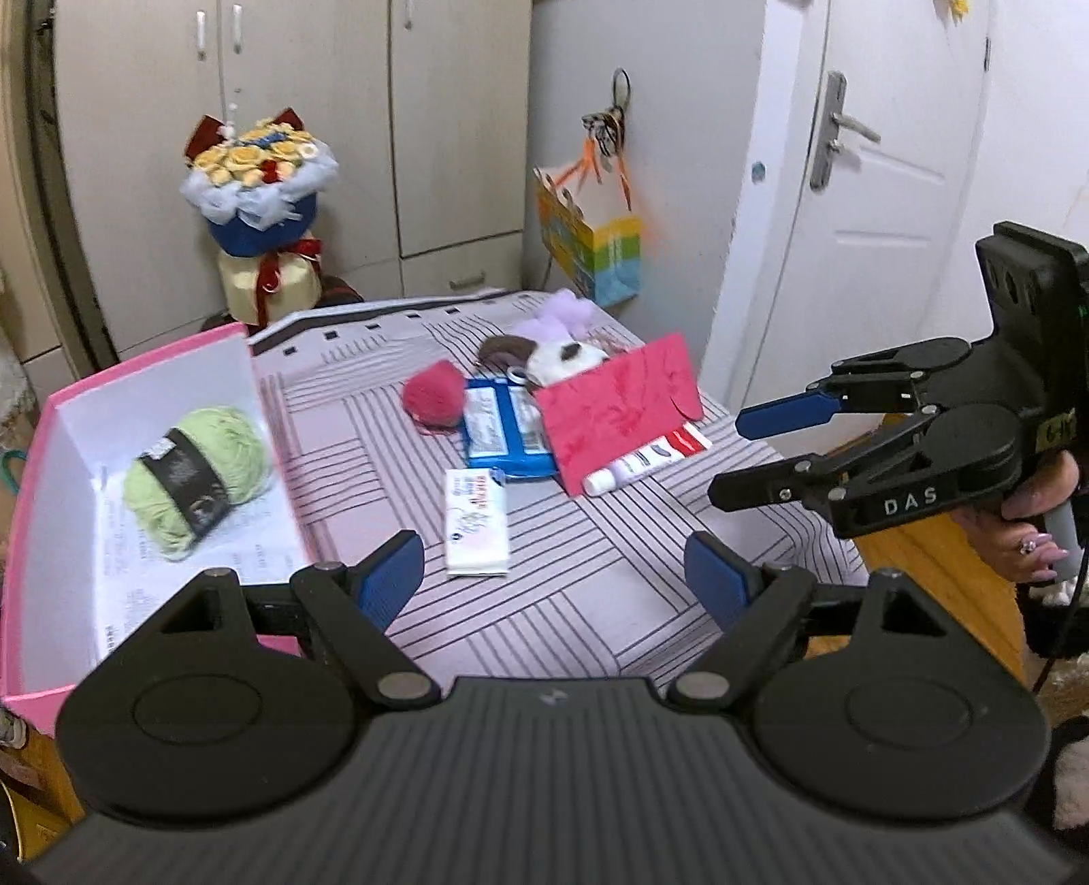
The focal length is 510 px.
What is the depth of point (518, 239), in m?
1.292
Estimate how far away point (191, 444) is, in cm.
30.4
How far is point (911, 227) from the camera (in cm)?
94.3
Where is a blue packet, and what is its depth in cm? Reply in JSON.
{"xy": [504, 436], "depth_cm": 41.1}
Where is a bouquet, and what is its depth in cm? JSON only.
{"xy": [258, 176], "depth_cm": 61.3}
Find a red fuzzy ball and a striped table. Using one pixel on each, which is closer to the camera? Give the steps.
Red fuzzy ball: pixel (432, 395), depth ~ 42.2 cm
Striped table: pixel (545, 613), depth ~ 31.3 cm
Comparison: 31.3 < 42.2
Closer to the camera: striped table
